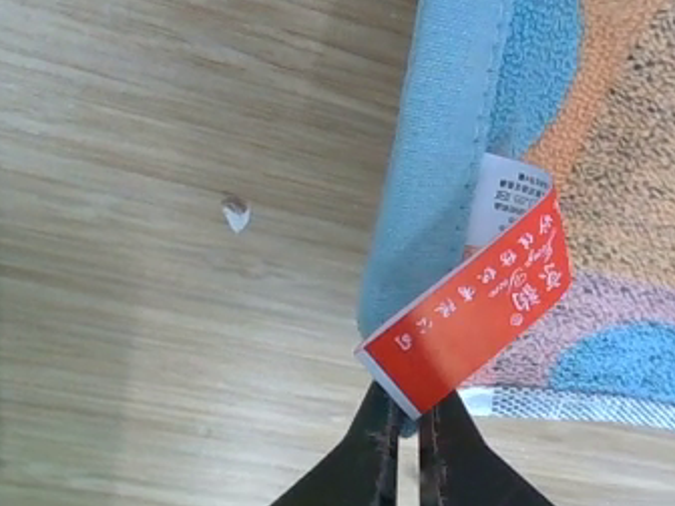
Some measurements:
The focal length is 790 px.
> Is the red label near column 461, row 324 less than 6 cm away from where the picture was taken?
No
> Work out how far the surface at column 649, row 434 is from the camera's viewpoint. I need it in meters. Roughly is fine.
0.18 m
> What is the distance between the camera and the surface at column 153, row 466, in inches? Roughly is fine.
7 in
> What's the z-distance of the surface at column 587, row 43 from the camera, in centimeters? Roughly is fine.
13 cm
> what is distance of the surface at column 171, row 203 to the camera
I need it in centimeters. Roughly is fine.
15 cm
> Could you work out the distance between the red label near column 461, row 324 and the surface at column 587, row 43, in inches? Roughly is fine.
2 in
